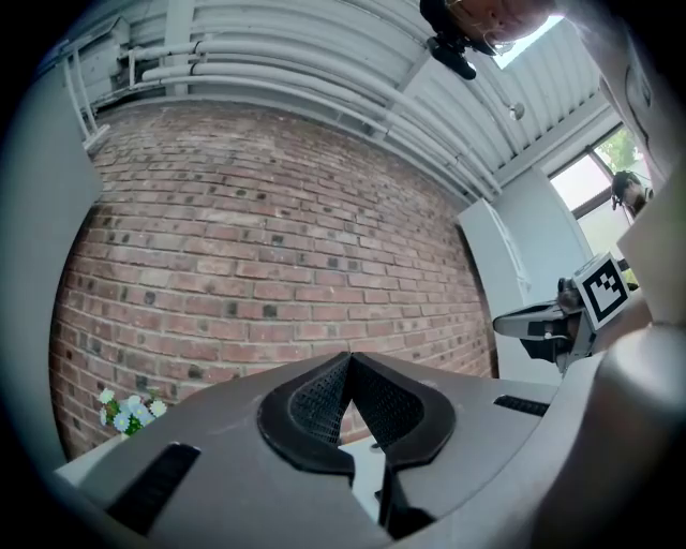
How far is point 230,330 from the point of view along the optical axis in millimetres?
358

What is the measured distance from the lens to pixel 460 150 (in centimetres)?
112.8

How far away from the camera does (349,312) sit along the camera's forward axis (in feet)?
1.74

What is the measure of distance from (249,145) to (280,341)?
87.0 cm

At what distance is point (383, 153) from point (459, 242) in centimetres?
94.5

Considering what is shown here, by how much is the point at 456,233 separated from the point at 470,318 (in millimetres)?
707

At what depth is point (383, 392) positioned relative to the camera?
72 mm

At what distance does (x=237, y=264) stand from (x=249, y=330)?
0.19 metres

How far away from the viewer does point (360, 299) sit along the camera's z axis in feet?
1.85

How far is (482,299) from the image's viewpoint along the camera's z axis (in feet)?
3.37

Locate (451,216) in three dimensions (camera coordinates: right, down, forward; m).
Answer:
(0.936, -0.526, 1.277)

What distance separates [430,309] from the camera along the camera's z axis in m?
0.71

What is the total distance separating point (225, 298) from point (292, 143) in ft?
2.77

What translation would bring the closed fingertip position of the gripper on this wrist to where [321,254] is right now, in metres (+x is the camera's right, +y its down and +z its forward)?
(-0.102, -0.122, 0.447)

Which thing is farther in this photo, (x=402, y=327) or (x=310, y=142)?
(x=310, y=142)

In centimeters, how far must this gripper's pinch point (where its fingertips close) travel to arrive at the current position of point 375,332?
46.8

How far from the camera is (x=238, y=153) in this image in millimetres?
543

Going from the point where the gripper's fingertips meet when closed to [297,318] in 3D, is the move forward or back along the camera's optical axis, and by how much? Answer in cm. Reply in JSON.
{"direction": "forward", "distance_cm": 33.9}

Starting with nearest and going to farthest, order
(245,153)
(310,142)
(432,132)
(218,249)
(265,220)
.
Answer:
1. (218,249)
2. (265,220)
3. (245,153)
4. (310,142)
5. (432,132)

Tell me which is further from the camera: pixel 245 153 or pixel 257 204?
pixel 245 153

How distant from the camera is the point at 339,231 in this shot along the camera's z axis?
630 mm

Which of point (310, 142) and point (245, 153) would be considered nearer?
point (245, 153)

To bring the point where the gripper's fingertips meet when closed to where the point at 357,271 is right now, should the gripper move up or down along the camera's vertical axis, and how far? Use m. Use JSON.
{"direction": "up", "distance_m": 0.062}

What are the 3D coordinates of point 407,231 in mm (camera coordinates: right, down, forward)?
(328, -237, 845)

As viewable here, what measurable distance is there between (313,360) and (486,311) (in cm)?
142.3

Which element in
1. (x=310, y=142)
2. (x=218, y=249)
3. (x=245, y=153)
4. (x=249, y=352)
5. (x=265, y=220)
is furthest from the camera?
(x=310, y=142)

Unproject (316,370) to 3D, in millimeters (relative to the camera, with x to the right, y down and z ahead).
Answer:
(-17, 52, 79)
